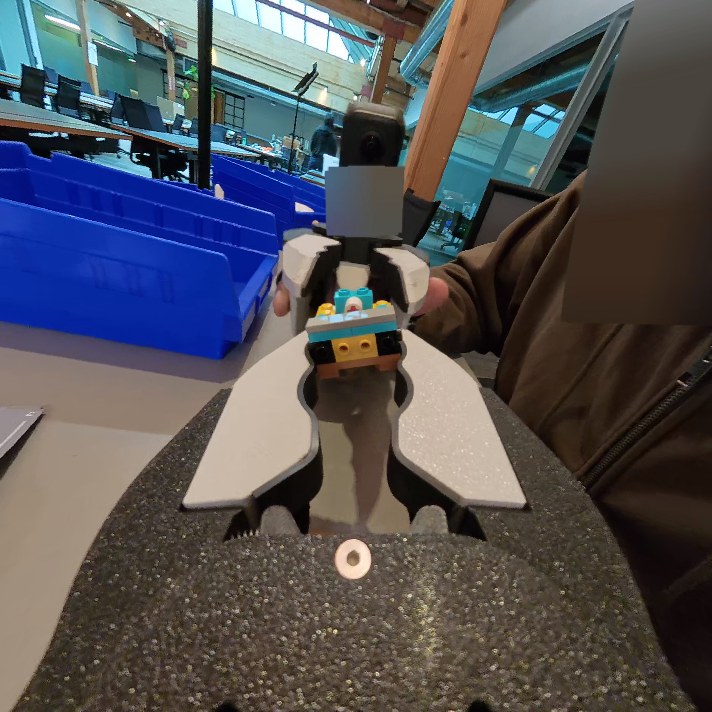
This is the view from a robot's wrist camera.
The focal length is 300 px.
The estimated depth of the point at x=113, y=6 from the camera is 4699 millimeters.
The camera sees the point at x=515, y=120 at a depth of 4172 millimeters.
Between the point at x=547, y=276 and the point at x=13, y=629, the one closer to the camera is the point at x=13, y=629.
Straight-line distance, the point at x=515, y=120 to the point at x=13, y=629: 5788 millimeters.
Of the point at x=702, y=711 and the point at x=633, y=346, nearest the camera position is the point at x=702, y=711.
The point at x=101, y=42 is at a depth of 4877 millimeters.
